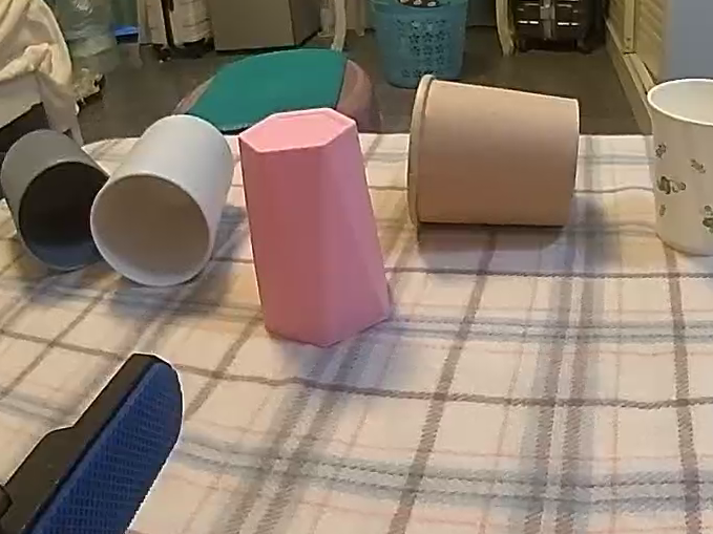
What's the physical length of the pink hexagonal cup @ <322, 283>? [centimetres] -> 10.7 centimeters
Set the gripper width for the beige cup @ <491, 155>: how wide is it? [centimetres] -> 8.7 centimeters
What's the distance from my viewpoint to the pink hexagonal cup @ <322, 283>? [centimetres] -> 28.0 centimeters
